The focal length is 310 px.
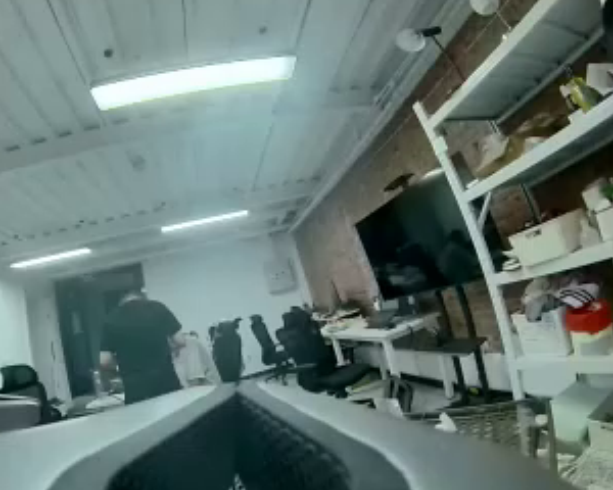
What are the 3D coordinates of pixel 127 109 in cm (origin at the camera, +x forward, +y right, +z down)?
(200.7, -136.1, -107.7)

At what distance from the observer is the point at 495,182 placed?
4.394 ft

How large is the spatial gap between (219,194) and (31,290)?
11.618ft

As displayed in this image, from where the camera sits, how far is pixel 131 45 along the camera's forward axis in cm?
150.8

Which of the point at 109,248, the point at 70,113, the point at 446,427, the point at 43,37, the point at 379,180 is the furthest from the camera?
the point at 109,248

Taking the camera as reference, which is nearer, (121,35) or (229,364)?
(121,35)

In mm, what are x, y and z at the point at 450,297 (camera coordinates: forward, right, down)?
(2679, 1274, 455)

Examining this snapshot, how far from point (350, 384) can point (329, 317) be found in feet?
4.557

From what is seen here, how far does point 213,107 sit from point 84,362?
4.520 metres

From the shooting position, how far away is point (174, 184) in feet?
11.480

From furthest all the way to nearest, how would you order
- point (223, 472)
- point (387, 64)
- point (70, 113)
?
point (387, 64), point (70, 113), point (223, 472)

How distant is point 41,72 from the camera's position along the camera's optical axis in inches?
52.63

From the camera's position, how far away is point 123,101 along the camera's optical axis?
146.7cm

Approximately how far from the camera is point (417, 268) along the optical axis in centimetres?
225.5

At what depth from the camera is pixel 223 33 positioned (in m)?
1.716

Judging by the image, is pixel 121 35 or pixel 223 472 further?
pixel 121 35

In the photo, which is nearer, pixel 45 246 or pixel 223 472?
pixel 223 472

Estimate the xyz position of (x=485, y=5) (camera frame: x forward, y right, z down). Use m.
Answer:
(1.156, 0.882, -1.077)

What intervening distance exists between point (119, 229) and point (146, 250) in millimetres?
718

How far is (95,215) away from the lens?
3494 millimetres

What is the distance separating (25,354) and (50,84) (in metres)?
4.184

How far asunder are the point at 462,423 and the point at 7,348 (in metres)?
5.048

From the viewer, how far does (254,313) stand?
4.850m
